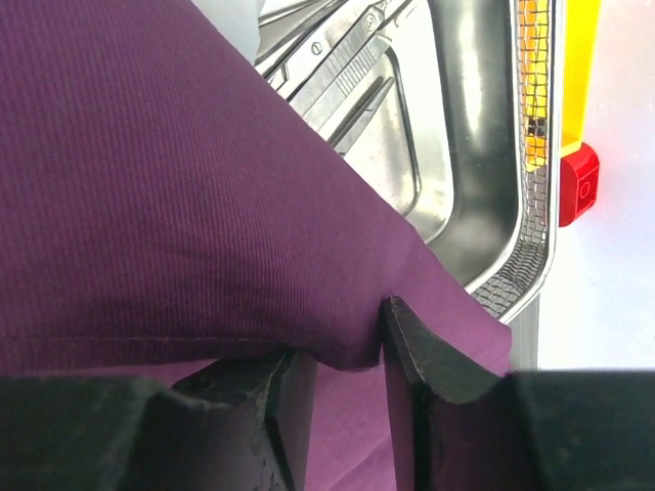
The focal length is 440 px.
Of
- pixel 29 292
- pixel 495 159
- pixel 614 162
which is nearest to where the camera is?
pixel 29 292

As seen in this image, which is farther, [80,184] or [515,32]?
[515,32]

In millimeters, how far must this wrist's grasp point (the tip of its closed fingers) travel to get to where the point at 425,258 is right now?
35

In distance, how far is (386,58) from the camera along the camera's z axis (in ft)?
0.686

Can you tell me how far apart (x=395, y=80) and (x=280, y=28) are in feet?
0.211

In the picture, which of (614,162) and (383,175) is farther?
(614,162)

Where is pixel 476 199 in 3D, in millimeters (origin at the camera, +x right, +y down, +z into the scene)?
(86, -26, 250)

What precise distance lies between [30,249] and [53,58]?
0.030 metres

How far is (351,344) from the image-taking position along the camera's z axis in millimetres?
123

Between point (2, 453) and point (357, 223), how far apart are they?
100mm

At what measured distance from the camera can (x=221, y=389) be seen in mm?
72

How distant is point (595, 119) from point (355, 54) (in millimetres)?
223

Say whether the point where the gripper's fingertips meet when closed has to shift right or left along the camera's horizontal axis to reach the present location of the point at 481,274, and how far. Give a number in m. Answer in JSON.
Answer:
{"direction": "right", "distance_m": 0.077}

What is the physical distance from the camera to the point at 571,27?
24.9cm

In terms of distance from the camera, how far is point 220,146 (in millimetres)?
91

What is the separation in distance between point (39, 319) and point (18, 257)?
0.011m

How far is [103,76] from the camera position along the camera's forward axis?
76mm

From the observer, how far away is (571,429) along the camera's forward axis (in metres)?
0.030

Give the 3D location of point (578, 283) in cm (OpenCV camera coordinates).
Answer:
(23.6, 3.6, 39.7)

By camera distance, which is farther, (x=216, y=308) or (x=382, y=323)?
(x=382, y=323)

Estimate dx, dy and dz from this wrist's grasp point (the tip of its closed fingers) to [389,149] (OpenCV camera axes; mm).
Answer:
(25, -70, 82)

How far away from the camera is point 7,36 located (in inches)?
2.72

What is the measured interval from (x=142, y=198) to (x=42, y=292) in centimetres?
2.2

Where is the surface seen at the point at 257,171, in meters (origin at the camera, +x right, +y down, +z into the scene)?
(-0.015, -0.016, 0.098)

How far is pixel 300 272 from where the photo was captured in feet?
0.346

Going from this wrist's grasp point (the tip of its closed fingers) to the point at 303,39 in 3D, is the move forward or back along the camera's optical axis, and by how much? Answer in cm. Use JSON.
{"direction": "forward", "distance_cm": 3.4}

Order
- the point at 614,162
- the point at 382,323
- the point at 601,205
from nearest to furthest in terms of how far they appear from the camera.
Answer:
the point at 382,323 < the point at 614,162 < the point at 601,205
